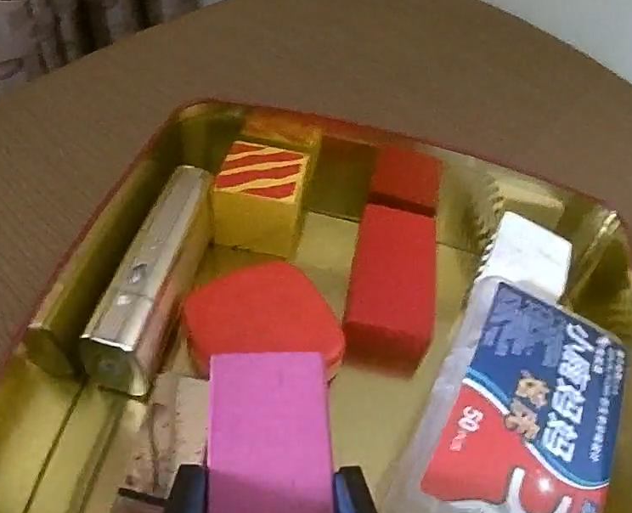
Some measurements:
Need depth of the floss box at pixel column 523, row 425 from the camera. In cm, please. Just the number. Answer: 14.0
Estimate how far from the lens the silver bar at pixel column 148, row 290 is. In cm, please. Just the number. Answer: 16.6
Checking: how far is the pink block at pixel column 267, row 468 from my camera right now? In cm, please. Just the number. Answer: 10.6
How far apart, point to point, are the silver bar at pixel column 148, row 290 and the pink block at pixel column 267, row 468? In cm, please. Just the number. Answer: 8.3
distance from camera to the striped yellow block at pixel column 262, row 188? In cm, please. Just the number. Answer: 20.5
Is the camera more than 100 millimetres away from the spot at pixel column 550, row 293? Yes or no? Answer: Yes.
